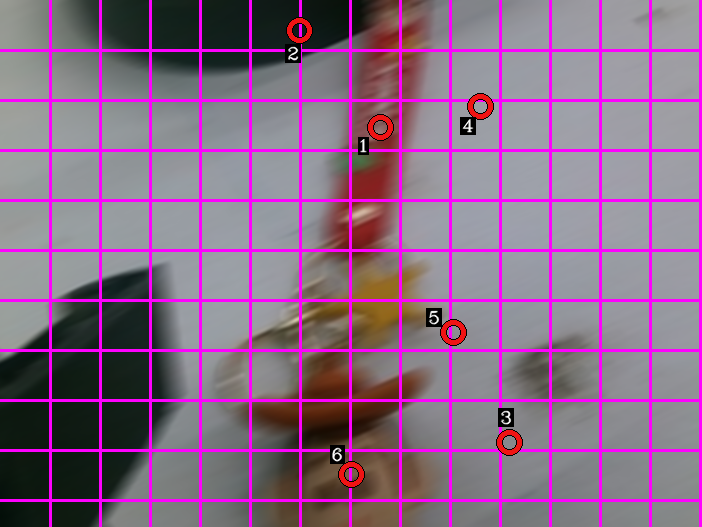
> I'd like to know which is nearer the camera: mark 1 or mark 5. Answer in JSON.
{"value": "mark 5"}
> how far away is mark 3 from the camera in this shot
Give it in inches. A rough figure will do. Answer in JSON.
{"value_in": 6}
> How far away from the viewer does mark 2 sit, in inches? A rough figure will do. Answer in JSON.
{"value_in": 9}
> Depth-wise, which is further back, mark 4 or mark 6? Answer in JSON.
{"value": "mark 4"}
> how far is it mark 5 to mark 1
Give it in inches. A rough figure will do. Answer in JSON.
{"value_in": 3}
